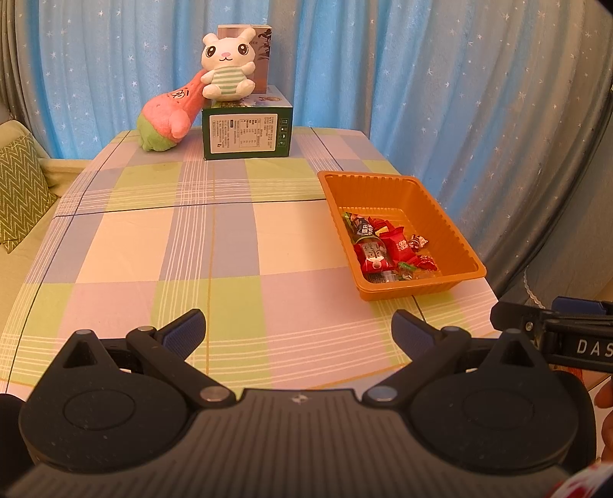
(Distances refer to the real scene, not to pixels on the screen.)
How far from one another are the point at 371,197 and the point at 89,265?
52.1cm

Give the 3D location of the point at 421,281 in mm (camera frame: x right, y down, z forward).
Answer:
(154, 49, 338)

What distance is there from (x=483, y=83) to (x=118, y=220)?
1148 mm

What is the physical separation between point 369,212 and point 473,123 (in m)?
0.713

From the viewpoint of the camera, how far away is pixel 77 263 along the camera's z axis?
1.192 feet

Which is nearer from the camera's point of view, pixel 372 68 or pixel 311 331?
pixel 311 331

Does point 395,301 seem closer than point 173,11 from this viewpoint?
Yes

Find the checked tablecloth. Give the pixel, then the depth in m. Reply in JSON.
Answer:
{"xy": [153, 238], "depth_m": 0.429}

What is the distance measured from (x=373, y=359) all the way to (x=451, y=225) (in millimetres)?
266

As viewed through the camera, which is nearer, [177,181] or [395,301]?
[395,301]

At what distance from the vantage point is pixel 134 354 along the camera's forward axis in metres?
0.079

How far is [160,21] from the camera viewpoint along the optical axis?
2.138 ft

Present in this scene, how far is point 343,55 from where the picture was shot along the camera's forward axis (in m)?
0.780

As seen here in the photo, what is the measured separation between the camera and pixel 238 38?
0.523 meters

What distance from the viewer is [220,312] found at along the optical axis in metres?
0.349

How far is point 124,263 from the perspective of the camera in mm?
381

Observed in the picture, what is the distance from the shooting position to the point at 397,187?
1.773ft

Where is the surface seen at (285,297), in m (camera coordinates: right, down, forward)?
(-0.018, 0.073, 0.379)
